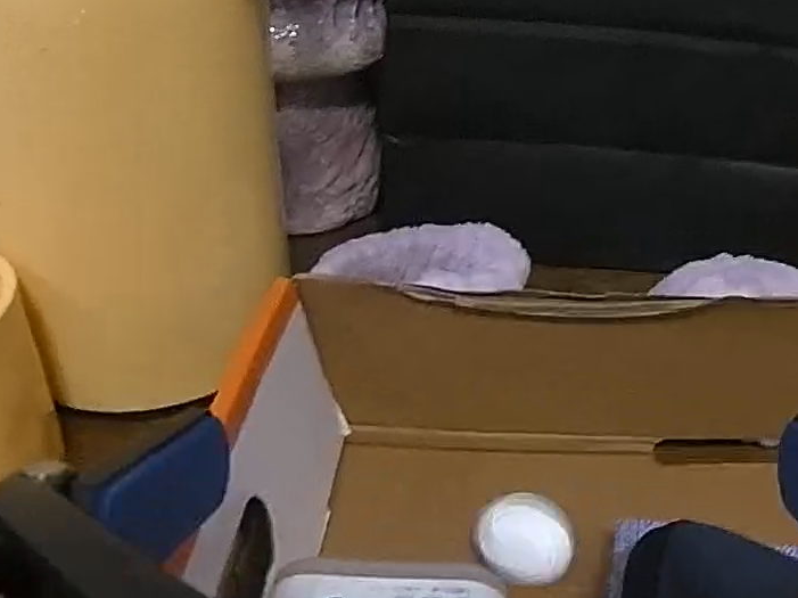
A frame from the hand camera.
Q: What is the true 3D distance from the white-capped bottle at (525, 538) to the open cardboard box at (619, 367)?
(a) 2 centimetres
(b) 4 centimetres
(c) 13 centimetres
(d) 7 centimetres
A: d
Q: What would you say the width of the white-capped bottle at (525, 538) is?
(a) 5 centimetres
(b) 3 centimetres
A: b
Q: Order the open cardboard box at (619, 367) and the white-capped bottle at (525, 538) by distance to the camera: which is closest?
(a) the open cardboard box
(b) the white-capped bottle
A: b
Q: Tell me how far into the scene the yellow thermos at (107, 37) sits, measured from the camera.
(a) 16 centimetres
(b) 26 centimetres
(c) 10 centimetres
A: b
